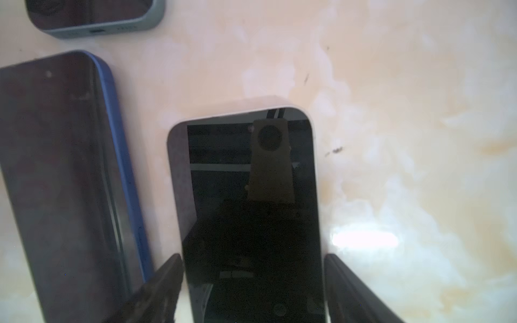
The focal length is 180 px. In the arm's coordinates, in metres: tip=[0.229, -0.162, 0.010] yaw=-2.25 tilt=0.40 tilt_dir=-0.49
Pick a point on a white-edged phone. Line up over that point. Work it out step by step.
White-edged phone: pixel (245, 196)
Going straight down, the gripper lands at: (250, 265)
Error right in the picture ≈ -0.002 m
Error up in the picture ≈ 0.034 m
Picture right, in the arm's axes = (cos(yaw), sin(yaw)) = (cos(-2.25), sin(-2.25)) = (-0.628, -0.778)
Picture up, in the arm's axes = (-sin(yaw), cos(yaw)) = (0.778, -0.628)
Move = error right × picture right + error up × picture up = -0.002 × (-0.628, -0.778) + 0.034 × (0.778, -0.628) = (0.028, -0.020) m
Goal = tip + move = (0.229, -0.162) + (0.028, -0.020) = (0.257, -0.182) m
Length of the move = √(0.028² + (-0.020)²) = 0.034 m
Lined up already (within 0.02 m)? 0.034 ≥ 0.02, so no
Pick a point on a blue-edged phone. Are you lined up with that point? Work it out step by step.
Blue-edged phone: pixel (64, 167)
Going straight down, the gripper lands at: (250, 265)
Error right in the picture ≈ -0.097 m
Error up in the picture ≈ 0.047 m
Picture right, in the arm's axes = (cos(yaw), sin(yaw)) = (cos(-2.25), sin(-2.25)) = (-0.628, -0.778)
Picture up, in the arm's axes = (-sin(yaw), cos(yaw)) = (0.778, -0.628)
Move = error right × picture right + error up × picture up = -0.097 × (-0.628, -0.778) + 0.047 × (0.778, -0.628) = (0.097, 0.046) m
Goal = tip + move = (0.229, -0.162) + (0.097, 0.046) = (0.326, -0.116) m
Length of the move = √(0.097² + 0.046²) = 0.107 m
Lined up (within 0.02 m)? 0.107 ≥ 0.02, so no
